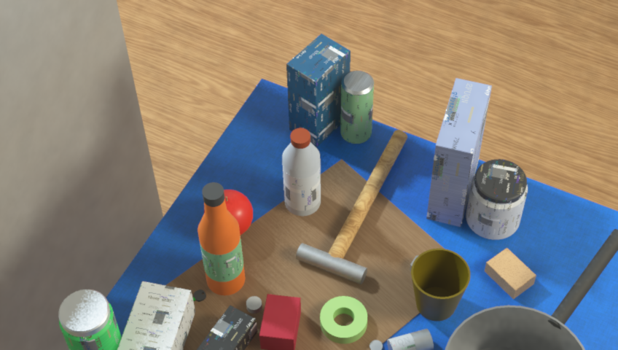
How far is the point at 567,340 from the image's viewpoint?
1.496m

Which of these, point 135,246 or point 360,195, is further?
point 135,246

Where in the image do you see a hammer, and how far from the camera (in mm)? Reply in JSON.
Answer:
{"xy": [354, 220], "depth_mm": 1704}

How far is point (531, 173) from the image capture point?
8.591 feet

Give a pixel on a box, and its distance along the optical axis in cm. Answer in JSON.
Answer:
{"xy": [510, 273], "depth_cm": 164.2}

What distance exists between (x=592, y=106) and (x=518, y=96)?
7.41 inches

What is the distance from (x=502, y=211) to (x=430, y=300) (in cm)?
19.3

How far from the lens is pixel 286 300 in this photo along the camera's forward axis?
5.249 ft

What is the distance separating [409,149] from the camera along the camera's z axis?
1.823 meters

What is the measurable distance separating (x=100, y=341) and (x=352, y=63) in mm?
1507

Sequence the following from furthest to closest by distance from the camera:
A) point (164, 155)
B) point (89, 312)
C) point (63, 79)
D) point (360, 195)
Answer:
1. point (164, 155)
2. point (63, 79)
3. point (360, 195)
4. point (89, 312)

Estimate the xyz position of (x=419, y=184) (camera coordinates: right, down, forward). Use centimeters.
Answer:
(18.2, 1.6, 177.8)

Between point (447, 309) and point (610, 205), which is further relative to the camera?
point (610, 205)

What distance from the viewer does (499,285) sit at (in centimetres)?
165.8

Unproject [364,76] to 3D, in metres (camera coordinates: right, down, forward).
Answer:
(0.089, -0.160, 1.745)

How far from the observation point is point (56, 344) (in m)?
2.263

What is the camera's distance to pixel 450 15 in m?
2.947

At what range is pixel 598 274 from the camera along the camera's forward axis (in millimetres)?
1522

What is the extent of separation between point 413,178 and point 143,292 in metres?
0.492
